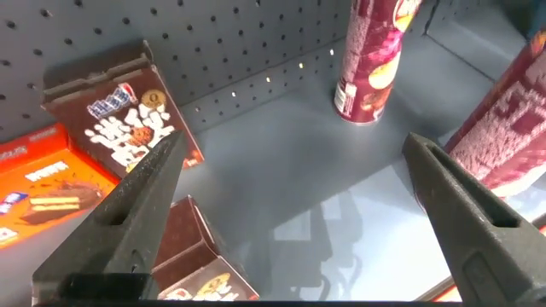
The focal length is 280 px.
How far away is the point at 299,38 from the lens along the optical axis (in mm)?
343

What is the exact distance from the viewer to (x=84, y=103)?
8.93 inches

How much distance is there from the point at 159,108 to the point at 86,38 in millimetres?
79

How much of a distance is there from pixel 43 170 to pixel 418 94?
0.439 metres

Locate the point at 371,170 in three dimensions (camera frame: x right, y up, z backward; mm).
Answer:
(117, -14, -324)

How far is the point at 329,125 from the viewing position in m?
0.363

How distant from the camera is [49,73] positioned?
0.238 meters

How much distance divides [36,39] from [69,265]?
240mm

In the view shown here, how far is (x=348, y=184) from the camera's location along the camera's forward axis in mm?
316

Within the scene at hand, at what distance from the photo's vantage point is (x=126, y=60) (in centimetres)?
24.2

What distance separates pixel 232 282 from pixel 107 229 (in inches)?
4.69

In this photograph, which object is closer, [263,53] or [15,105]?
[15,105]

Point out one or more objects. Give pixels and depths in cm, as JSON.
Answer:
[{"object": "flat orange box", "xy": [43, 188], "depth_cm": 27.1}]

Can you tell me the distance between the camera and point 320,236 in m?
0.287

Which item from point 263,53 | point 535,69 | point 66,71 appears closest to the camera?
point 535,69

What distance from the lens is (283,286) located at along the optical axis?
26.4 centimetres

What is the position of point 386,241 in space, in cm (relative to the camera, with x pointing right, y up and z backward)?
(11.7, -8.3, -27.9)

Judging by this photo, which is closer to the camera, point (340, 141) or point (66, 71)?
point (66, 71)
